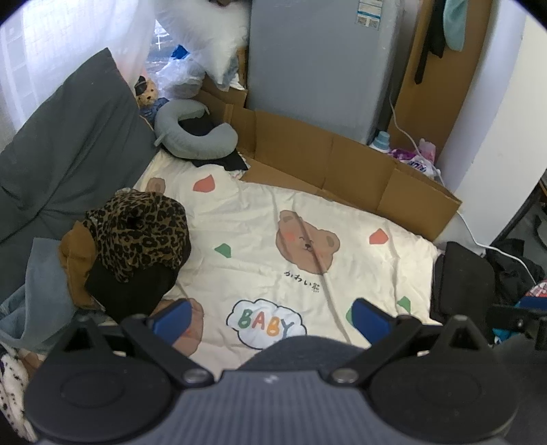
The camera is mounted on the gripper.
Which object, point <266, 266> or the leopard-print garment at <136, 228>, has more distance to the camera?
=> point <266, 266>
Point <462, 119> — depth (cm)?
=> 58.9
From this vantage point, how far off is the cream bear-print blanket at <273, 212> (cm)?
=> 75.6
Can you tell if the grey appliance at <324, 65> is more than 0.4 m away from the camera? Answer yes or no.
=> Yes
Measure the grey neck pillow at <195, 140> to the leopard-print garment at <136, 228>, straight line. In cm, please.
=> 39.4
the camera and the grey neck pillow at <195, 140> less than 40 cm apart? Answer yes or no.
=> No
